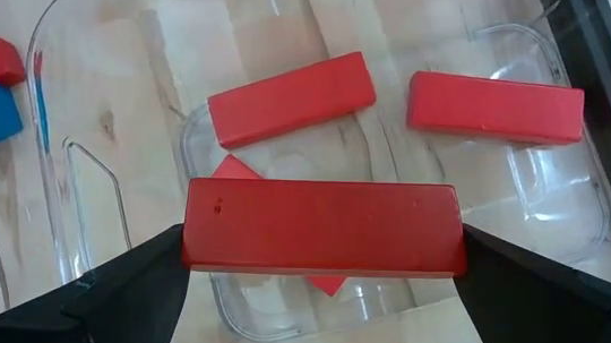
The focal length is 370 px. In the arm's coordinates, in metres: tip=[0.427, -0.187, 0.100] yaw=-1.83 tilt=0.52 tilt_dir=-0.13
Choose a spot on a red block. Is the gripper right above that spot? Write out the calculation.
Red block: at (323, 228)
Spot straight below the gripper: (329, 242)
Gap right in the picture ≈ -0.002 m
Gap up in the picture ≈ 0.005 m
Picture right, in the arm's axes = (cos(yaw), sin(yaw)) = (cos(-1.83), sin(-1.83)) = (-0.256, -0.967)
Picture up, in the arm's axes = (-sin(yaw), cos(yaw)) = (0.967, -0.256)
Move = gap right × picture right + gap up × picture up = -0.002 × (-0.256, -0.967) + 0.005 × (0.967, -0.256) = (0.005, 0.001) m
Goal = tip + move = (0.427, -0.187) + (0.005, 0.001) = (0.432, -0.186) m
Distance to move = √(0.005² + 0.001²) = 0.005 m
Lined up (within 0.02 m)? 0.005 < 0.02, so yes
